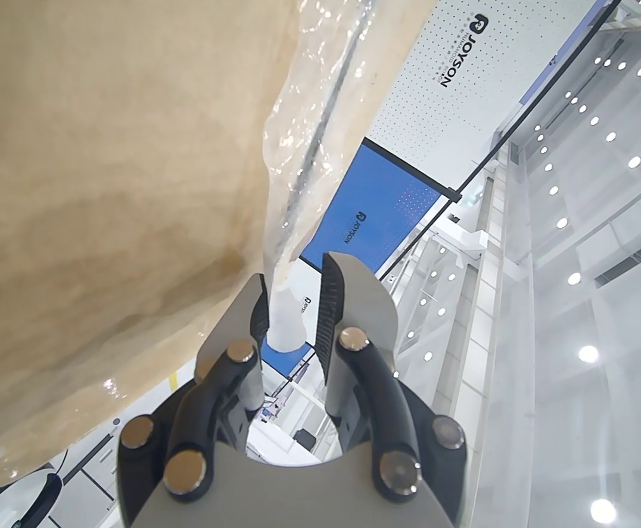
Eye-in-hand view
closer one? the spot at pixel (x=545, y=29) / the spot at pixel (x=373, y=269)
The spot at pixel (x=545, y=29)
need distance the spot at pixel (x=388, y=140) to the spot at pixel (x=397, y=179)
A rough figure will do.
Around 0.3 m
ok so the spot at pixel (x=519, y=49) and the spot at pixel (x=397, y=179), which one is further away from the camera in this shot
The spot at pixel (x=397, y=179)
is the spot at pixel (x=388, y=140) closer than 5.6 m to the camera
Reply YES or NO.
YES
